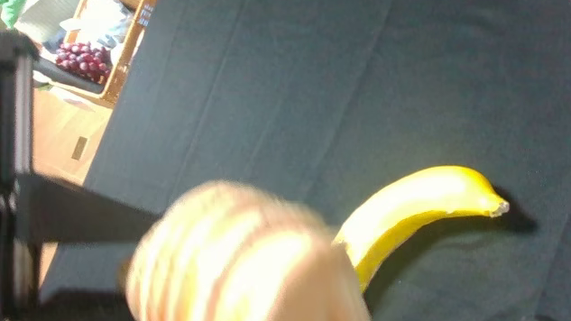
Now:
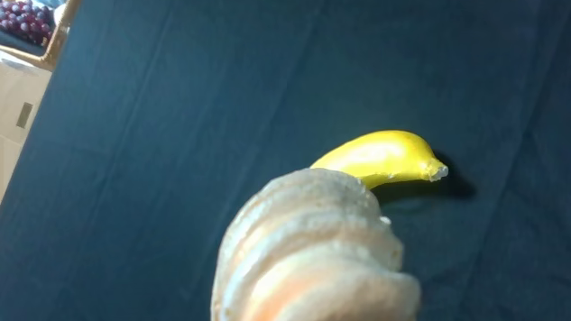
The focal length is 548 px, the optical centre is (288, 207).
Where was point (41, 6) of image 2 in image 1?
[99, 47]
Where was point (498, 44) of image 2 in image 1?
[557, 79]
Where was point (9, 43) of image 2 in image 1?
[69, 82]
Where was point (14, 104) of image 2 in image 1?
[70, 138]
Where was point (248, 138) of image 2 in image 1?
[302, 172]
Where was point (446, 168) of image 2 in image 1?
[506, 204]
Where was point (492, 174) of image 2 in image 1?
[555, 209]
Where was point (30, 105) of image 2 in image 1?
[85, 139]
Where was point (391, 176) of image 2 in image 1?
[449, 211]
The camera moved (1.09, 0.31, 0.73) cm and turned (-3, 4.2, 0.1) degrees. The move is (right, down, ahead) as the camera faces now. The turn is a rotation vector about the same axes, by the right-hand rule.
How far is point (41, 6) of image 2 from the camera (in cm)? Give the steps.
Same point in image 1: (99, 47)
Lens distortion: small
With the camera's turn undone = (99, 47) rotated by (3, -4.2, -0.1) degrees = (49, 11)
Parallax in x = 49 - 41 = 8 px, too small to triangulate
Depth ≈ 101.9 cm
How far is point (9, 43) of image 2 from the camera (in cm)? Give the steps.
Same point in image 1: (69, 82)
Lens distortion: small
With the camera's turn undone = (69, 82) rotated by (3, -4.2, -0.1) degrees = (17, 47)
Parallax in x = 17 - 9 = 8 px, too small to triangulate
Depth ≈ 102.1 cm
